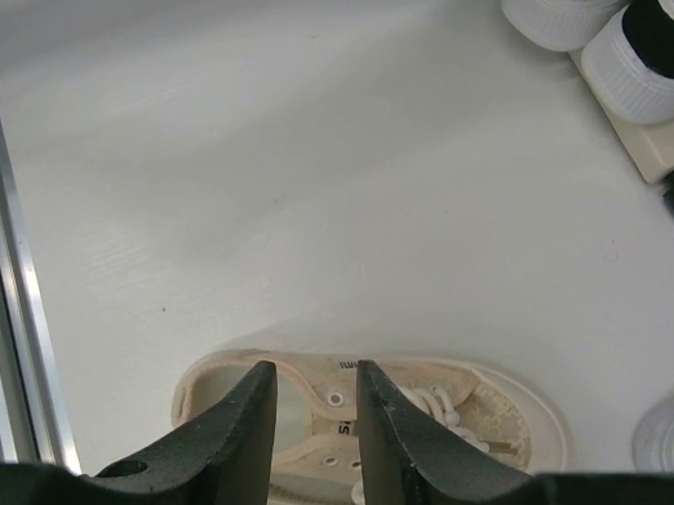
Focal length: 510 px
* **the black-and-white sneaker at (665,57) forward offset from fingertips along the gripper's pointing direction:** 8.9 in
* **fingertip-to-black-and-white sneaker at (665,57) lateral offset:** right: 8.2 in
